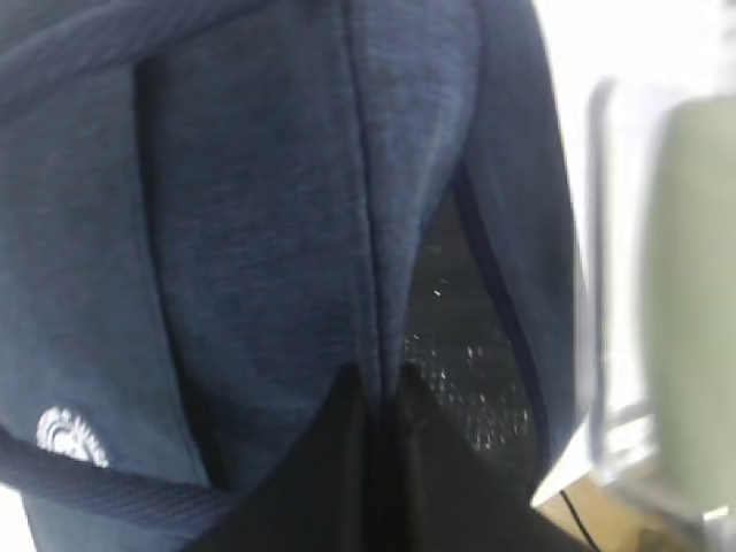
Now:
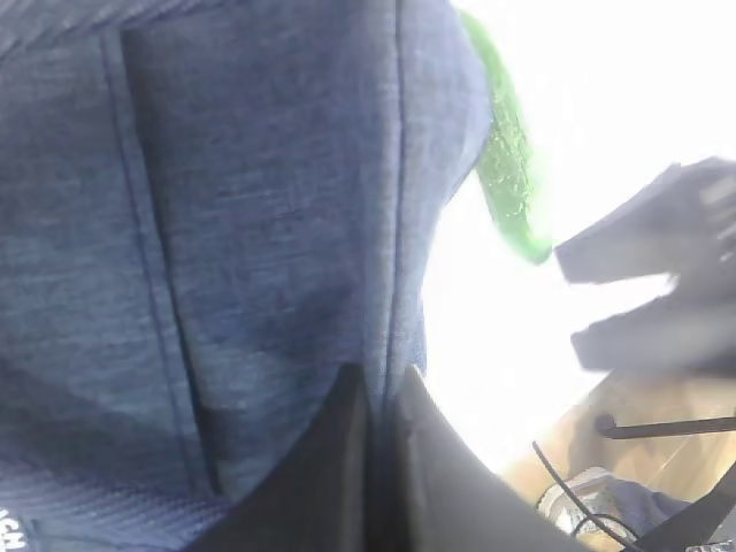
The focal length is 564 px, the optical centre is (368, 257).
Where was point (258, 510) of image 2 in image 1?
on the gripper
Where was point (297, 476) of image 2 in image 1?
on the gripper
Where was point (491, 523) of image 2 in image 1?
on the gripper
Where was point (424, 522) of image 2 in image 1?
on the gripper
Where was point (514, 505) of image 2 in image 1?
on the gripper
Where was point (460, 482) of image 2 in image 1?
on the gripper
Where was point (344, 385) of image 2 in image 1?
on the gripper
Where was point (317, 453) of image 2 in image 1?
on the gripper
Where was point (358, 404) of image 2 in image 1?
on the gripper
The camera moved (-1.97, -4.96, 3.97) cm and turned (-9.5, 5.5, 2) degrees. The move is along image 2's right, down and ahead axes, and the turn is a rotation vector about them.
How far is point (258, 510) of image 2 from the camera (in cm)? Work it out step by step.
Match in image 1: it moves with the camera, so can't triangulate
Depth ≈ 7.0 cm
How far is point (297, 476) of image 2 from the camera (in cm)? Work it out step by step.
Match in image 1: it moves with the camera, so can't triangulate
Depth ≈ 7.8 cm
